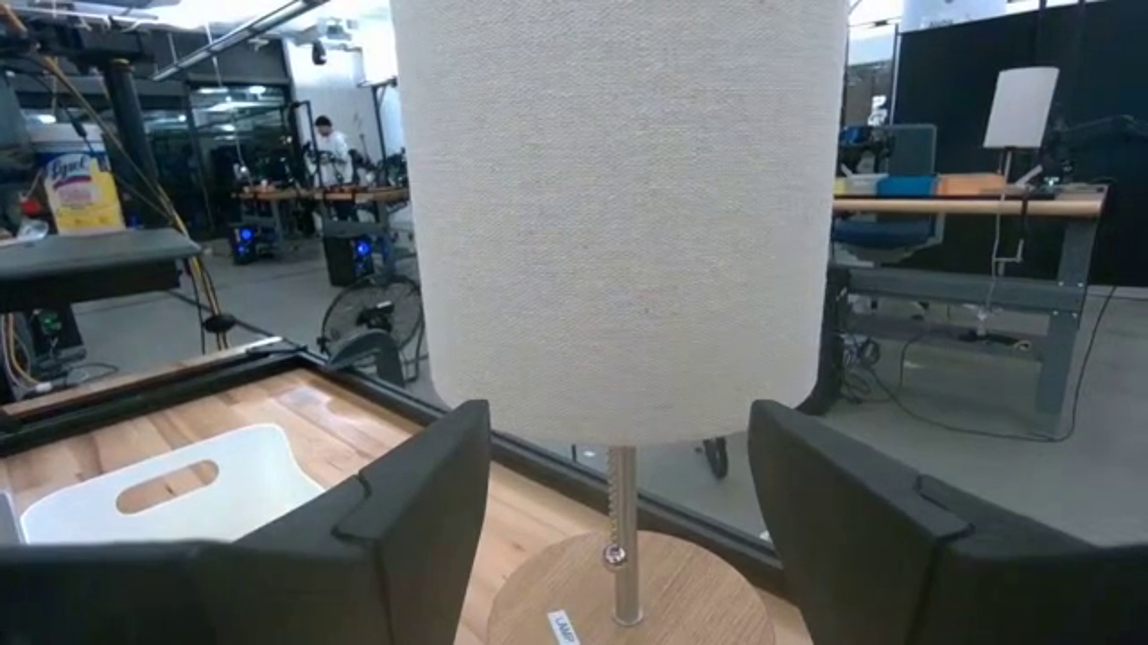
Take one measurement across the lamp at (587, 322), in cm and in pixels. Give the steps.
Actual size ~ 13.4 cm
Endpoints: (427, 322), (818, 322)
Apparent size = 818 - 427 = 391 px
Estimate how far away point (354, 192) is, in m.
4.221
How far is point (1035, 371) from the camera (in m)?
2.325
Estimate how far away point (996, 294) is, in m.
1.836
